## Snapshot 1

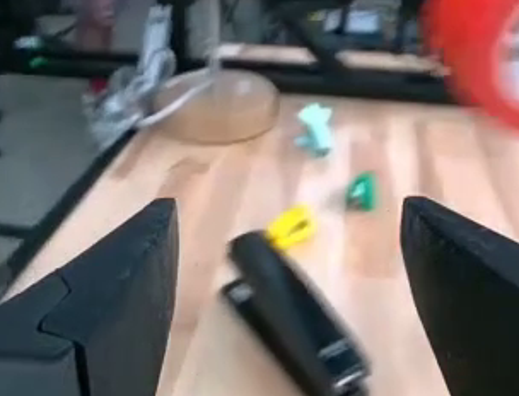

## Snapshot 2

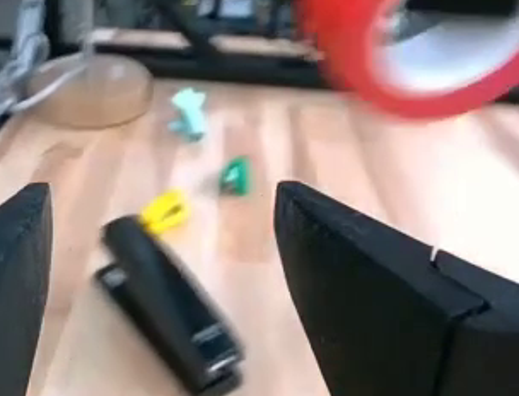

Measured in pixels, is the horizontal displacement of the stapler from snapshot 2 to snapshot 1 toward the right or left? right
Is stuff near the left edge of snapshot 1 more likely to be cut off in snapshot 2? yes
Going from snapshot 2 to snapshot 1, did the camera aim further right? no
